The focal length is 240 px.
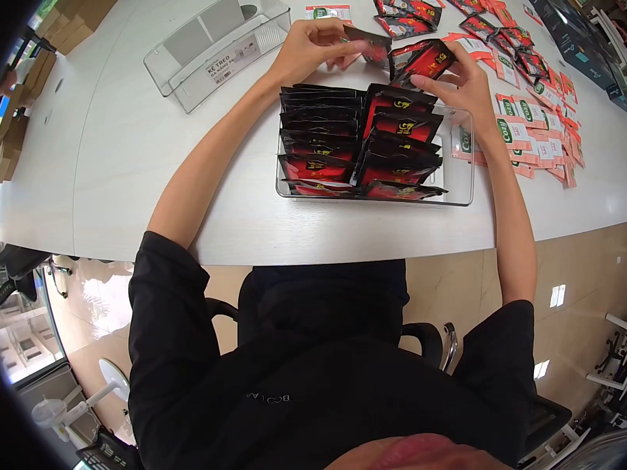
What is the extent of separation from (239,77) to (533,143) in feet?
1.607

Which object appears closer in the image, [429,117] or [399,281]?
[429,117]

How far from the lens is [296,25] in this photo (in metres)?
0.207

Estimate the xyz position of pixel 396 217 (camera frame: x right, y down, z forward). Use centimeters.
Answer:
(10.1, -2.1, 28.4)

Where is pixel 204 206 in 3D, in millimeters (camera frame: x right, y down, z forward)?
(-138, -34, 282)

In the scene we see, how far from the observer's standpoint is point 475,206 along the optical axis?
278 mm

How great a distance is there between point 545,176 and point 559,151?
0.068m

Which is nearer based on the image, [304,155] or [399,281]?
[304,155]

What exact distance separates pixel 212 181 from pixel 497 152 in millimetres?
358

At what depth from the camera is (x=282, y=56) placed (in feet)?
0.758

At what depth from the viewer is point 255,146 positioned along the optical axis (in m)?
0.286

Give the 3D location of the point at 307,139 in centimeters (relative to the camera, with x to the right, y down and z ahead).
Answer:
(-0.7, -8.5, 20.5)

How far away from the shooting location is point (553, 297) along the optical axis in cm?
93.6

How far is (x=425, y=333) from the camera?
1.660ft

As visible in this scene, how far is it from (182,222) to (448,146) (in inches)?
14.03

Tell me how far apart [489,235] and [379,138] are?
235mm

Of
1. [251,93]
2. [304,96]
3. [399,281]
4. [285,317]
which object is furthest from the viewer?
[399,281]

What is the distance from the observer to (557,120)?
240mm

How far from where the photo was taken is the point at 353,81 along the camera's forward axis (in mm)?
285

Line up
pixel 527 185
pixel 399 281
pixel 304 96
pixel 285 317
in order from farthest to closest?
pixel 399 281 → pixel 285 317 → pixel 527 185 → pixel 304 96

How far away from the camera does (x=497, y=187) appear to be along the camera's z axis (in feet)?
0.805

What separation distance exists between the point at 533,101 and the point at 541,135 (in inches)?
3.10

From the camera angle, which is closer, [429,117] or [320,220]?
[429,117]
